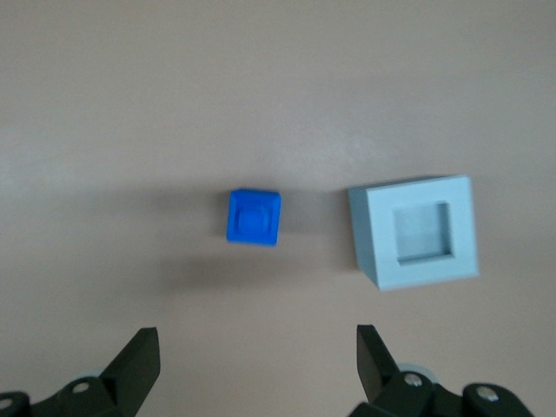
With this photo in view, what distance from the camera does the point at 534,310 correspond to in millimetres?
379

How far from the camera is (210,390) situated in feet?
1.221

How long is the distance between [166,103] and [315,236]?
0.698ft

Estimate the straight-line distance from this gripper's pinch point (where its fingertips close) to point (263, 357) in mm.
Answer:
245

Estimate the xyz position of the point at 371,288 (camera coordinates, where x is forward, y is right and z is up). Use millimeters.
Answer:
(371, 99, -89)

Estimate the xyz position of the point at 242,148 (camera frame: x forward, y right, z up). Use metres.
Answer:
(0.357, -0.042, 0.064)

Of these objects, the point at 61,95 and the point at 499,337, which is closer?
the point at 61,95

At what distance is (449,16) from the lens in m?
0.351

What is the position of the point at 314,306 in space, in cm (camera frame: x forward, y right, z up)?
(37.1, 3.6, -10.8)

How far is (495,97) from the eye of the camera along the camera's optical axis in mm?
359

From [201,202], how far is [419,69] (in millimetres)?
273

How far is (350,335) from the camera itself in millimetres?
374

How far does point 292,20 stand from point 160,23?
137mm

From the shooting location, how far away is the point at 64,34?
1.118 ft

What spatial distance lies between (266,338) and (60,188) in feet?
0.903

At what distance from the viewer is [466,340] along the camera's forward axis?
1.240 ft

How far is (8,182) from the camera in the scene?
35.0 cm

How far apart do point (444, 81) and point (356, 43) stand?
0.103 meters

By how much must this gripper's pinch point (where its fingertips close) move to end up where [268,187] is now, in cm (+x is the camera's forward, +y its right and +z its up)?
(20.6, -0.5, 7.7)

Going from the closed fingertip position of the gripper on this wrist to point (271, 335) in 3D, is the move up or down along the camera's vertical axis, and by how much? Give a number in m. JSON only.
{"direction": "down", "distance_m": 0.088}

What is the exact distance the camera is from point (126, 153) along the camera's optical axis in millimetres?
353

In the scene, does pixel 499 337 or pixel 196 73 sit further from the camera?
pixel 499 337

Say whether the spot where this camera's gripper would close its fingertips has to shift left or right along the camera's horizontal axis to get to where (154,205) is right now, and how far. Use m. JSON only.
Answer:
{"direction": "left", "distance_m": 0.127}

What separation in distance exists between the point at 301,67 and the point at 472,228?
0.230m
